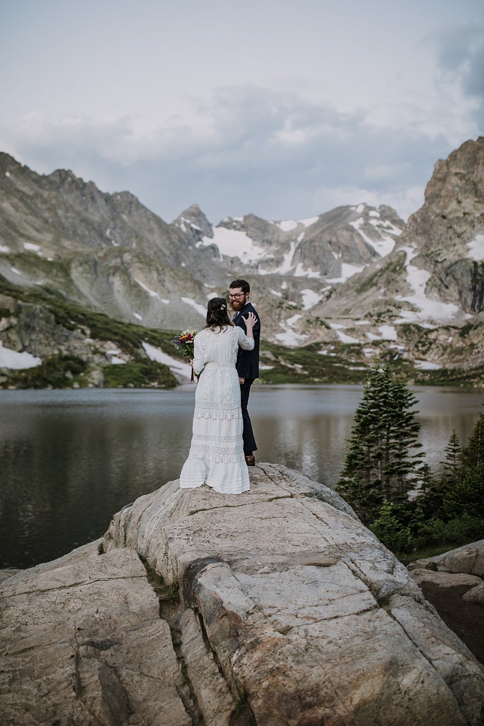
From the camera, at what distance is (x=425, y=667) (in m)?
5.98

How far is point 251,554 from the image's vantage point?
8.36 meters

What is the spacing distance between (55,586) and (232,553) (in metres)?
3.28

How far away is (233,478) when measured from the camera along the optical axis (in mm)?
10969

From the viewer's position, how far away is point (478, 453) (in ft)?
113

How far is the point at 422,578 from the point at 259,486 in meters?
6.93

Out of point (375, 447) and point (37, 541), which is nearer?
point (37, 541)

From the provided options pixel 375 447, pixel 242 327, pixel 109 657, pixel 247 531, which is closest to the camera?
pixel 109 657

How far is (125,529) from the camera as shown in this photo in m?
13.0

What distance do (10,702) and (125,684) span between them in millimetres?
1437

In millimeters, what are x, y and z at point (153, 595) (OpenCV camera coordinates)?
(-1570, 4102, 8398)

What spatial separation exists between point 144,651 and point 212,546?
206 centimetres

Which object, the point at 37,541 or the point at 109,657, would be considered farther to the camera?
the point at 37,541

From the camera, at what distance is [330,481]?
39.6 m

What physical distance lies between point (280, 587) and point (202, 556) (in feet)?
5.17

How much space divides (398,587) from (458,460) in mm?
45380

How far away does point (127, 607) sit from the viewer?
805 centimetres

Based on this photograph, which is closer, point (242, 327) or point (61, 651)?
point (61, 651)

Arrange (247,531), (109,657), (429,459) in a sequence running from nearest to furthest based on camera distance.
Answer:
(109,657), (247,531), (429,459)

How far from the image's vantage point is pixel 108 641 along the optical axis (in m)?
7.17

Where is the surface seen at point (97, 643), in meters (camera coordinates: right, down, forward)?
(-2.14, 4.17, 7.05)

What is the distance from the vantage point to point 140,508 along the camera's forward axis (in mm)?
13070

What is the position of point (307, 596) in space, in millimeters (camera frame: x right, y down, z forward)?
(977, 3506, 7133)
